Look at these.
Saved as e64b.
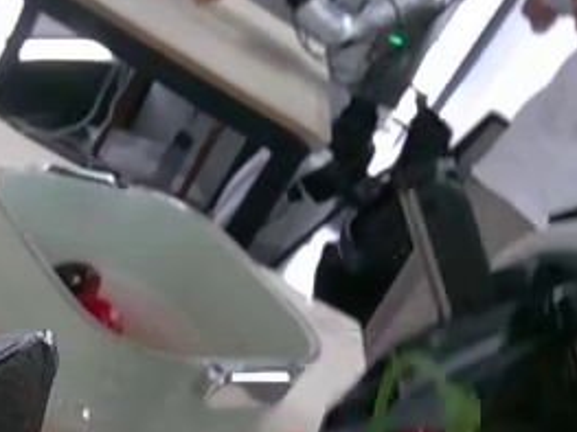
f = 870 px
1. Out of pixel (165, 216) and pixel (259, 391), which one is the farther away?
Pixel (165, 216).
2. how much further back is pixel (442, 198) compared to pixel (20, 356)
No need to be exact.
Approximately 117 millimetres.
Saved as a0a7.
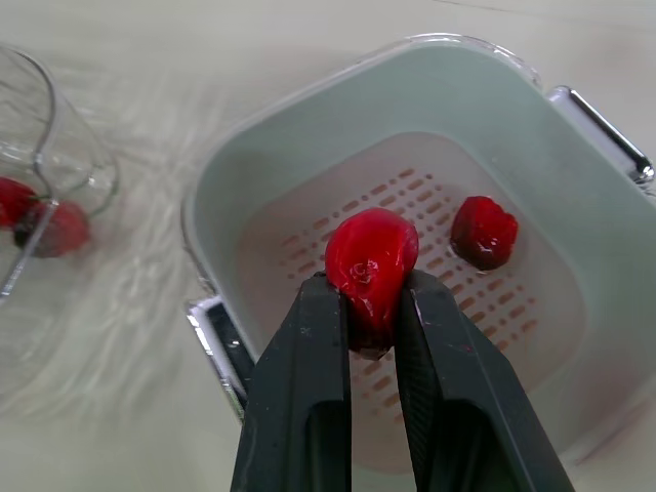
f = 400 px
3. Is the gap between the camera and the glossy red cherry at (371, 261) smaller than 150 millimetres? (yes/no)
Yes.
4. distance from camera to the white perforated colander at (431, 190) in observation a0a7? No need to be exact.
Approximately 200 millimetres.
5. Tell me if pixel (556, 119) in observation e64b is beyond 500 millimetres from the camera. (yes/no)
Yes.
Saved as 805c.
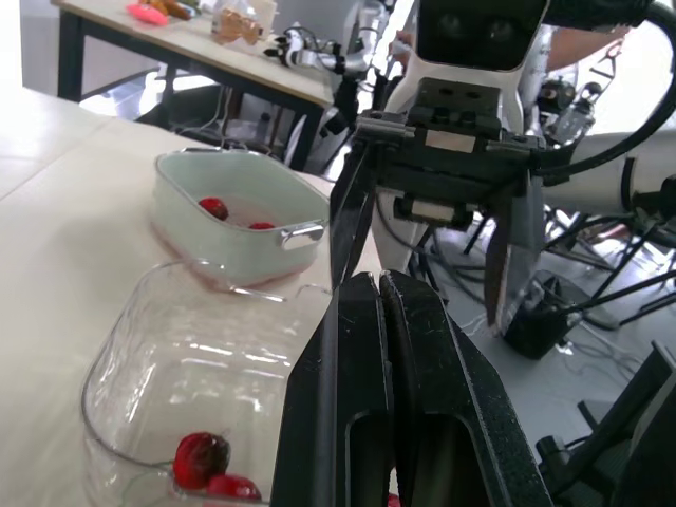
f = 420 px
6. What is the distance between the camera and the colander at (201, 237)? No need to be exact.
Approximately 351 millimetres.
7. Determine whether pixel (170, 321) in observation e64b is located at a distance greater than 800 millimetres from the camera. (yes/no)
No.
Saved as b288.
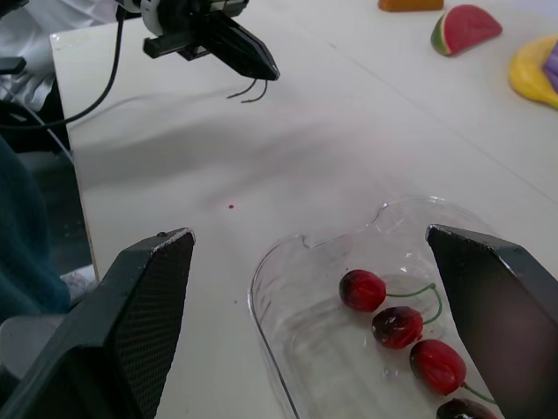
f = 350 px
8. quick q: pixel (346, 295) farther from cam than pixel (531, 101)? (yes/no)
No.
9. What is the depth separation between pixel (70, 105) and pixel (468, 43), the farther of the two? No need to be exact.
Approximately 78 millimetres.
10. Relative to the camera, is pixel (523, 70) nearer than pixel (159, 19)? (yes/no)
No.
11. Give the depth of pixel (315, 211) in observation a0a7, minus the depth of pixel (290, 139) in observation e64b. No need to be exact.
-1063 millimetres.
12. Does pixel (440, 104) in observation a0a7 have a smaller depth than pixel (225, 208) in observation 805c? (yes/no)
Yes.
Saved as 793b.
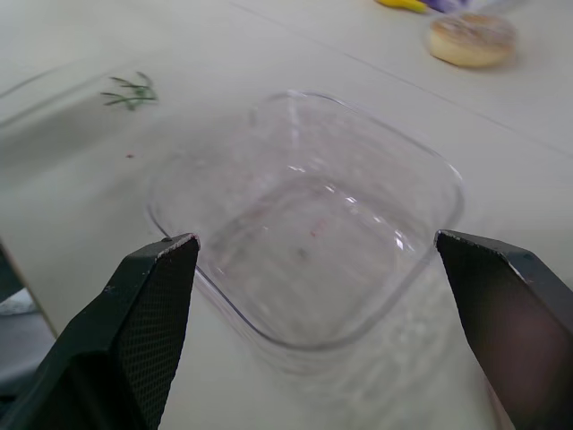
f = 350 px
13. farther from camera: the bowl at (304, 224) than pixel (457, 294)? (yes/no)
Yes.
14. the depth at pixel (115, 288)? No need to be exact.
Approximately 66 millimetres.
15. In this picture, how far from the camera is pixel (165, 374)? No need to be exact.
Approximately 72 millimetres.
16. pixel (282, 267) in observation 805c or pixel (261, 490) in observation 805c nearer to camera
Pixel (261, 490) in observation 805c.
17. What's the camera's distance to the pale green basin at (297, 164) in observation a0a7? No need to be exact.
Approximately 185 millimetres.
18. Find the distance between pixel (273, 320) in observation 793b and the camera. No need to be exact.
Approximately 228 millimetres.
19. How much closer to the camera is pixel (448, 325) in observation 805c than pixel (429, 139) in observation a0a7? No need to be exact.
132 millimetres.
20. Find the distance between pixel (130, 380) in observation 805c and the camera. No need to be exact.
Approximately 270 millimetres.
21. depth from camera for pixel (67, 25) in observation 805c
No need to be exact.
Approximately 1016 millimetres.
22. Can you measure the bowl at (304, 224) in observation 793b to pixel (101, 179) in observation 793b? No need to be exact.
Approximately 185 millimetres.
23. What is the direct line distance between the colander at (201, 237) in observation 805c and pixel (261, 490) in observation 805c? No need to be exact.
Approximately 201 millimetres.
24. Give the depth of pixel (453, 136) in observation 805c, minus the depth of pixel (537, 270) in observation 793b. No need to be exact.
91 millimetres.
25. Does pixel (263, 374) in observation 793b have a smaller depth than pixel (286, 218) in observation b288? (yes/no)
Yes.
